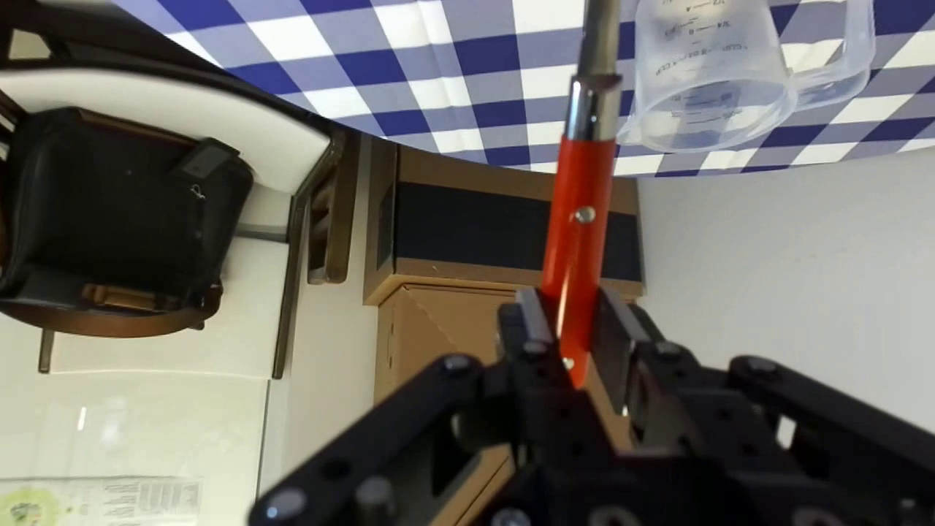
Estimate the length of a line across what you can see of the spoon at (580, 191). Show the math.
Real size ≈ 1.5 cm
Edge pixels: (554, 188), (609, 196)
Apparent size = sqrt((609 - 554)^2 + (196 - 188)^2) = 56 px
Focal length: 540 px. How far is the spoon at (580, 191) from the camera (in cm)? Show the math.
Depth = focal length * real size / apparent size = 540 * 1.5 / 56 = 14.5 cm
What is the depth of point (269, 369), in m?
1.14
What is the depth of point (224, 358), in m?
1.13
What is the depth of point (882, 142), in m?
0.51
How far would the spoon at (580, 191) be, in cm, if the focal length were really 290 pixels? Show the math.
Depth = focal length * real size / apparent size = 290 * 1.5 / 56 = 7.8 cm
